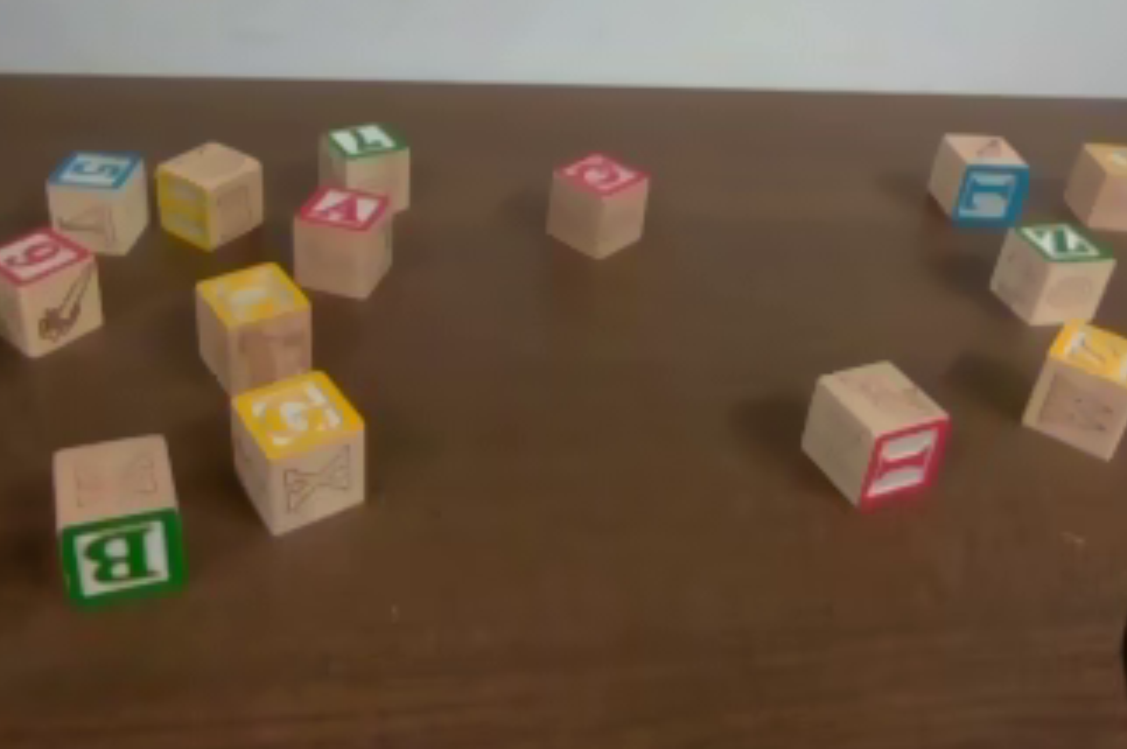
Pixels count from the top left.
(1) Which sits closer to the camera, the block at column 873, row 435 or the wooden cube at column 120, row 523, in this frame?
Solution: The wooden cube
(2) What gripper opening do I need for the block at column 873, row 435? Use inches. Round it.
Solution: 2 inches
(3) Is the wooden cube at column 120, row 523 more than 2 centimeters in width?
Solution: Yes
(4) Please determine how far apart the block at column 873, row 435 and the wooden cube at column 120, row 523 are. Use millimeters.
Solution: 218 millimeters
